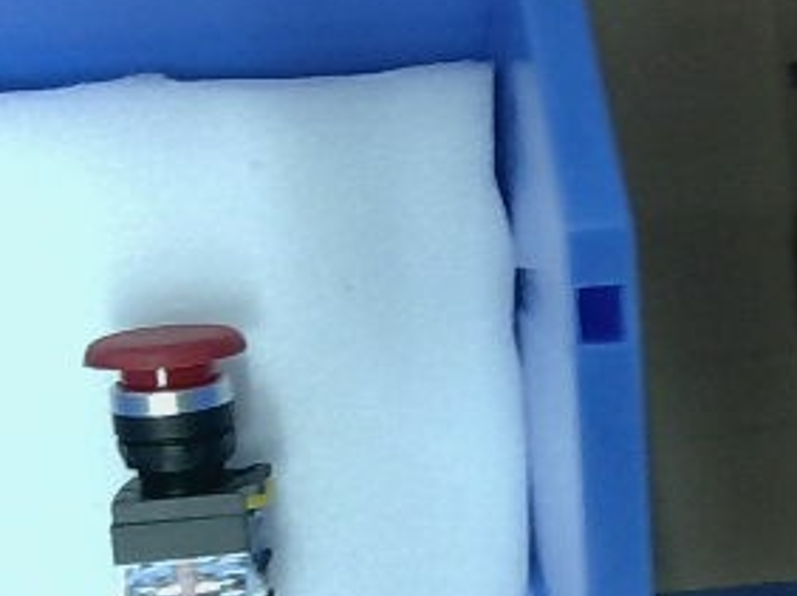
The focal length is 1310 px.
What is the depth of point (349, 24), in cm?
31.1
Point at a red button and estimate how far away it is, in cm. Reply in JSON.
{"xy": [168, 354], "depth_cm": 30.0}
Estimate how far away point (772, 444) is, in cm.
36.8
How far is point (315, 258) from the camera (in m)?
0.331
